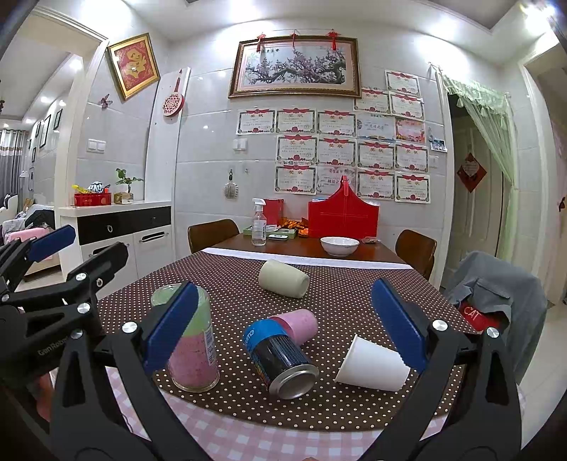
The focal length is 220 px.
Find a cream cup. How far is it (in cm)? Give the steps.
Pixel: (284, 278)
Opposite edges: (260, 271), (307, 288)
Apparent size = √((307 - 260)² + (288 - 271)²) = 50 px
Physical size ≈ 12.0 cm
Distance = focal length × physical size / apparent size = 220 × 12.0 / 50 = 52.8 cm
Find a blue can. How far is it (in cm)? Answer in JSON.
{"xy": [280, 358], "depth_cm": 21.3}
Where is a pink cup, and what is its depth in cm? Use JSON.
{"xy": [301, 325], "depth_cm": 30.6}
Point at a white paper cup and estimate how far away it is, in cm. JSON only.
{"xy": [372, 364], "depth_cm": 20.5}
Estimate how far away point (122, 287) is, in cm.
104.4
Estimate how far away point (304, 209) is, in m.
1.453
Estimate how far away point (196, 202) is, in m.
1.575
